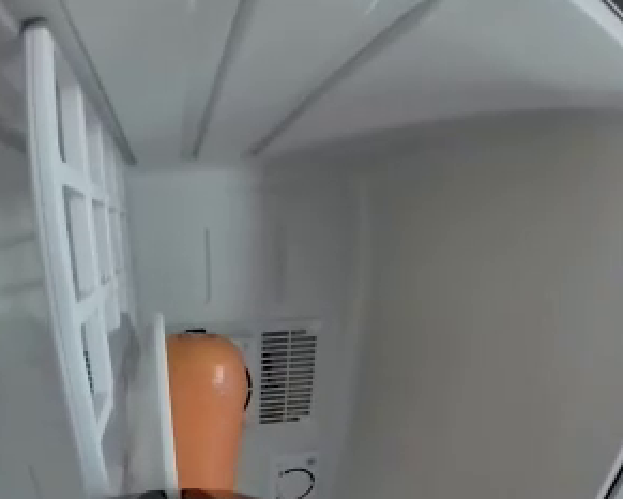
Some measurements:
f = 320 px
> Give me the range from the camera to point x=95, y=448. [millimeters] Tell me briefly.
Point x=95, y=448 is at a depth of 69 mm.
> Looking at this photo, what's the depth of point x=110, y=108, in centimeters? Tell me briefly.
The camera sees point x=110, y=108 at a depth of 10.5 cm.
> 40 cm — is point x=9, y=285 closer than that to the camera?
yes
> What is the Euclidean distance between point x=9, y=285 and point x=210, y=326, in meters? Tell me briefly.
In the real scene, point x=9, y=285 and point x=210, y=326 are separated by 0.152 m, point to point.
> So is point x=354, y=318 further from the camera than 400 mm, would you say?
no
